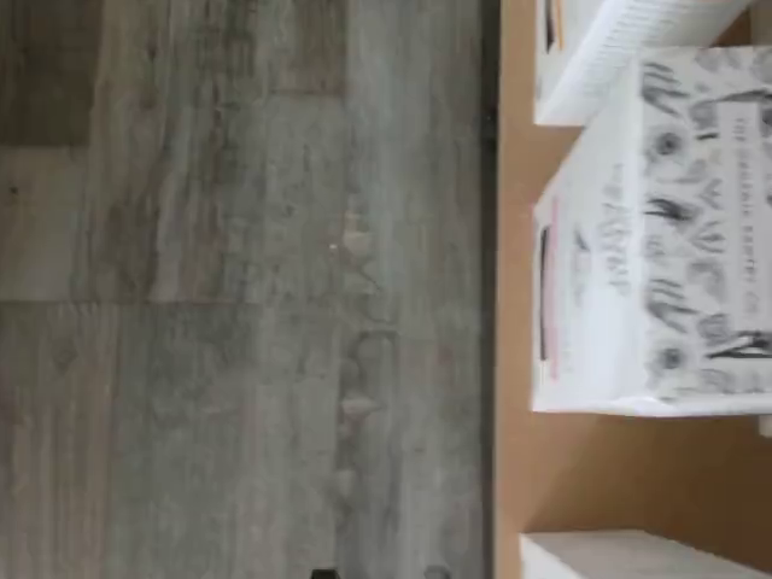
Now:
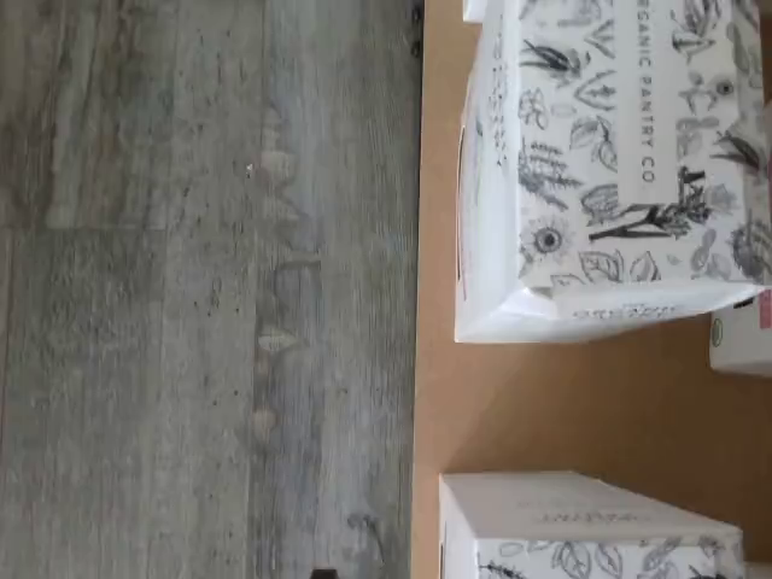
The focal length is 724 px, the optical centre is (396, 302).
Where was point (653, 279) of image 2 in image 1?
[757, 391]
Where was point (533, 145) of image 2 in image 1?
[657, 279]
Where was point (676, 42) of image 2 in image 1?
[769, 197]
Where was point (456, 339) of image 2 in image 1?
[532, 409]
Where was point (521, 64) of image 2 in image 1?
[645, 213]
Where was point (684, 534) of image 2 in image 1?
out of view
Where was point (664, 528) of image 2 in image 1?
out of view
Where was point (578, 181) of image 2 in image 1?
[694, 310]
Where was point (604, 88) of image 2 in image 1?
[714, 235]
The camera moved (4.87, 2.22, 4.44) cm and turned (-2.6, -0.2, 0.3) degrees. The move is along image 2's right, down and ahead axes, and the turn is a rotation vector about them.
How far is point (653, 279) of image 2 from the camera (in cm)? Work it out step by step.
Match in image 1: (757, 391)
Lens distortion: small
Corrected for the turn = (757, 391) rotated by (2.6, 0.2, -0.3) degrees = (759, 356)
Shift in x = 759 - 653 = 106 px
Pixels from centre = 759 - 396 = 363 px
Depth = (focal length * move right - pixels from centre * move ahead) / shift = (724 * 4.87 - 363 * 4.44) / 106 = (3525.88 - 1611.72) / 106 = 1914.16 / 106 = 18.1 cm
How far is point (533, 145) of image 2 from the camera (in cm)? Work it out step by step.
Match in image 1: (657, 279)
Lens distortion: small
Corrected for the turn = (657, 279) rotated by (2.6, 0.2, -0.3) degrees = (660, 245)
Shift in x = 660 - 533 = 127 px
Pixels from centre = 660 - 396 = 264 px
Depth = (focal length * move right - pixels from centre * move ahead) / shift = (724 * 4.87 - 264 * 4.44) / 127 = (3525.88 - 1172.16) / 127 = 2353.72 / 127 = 18.5 cm
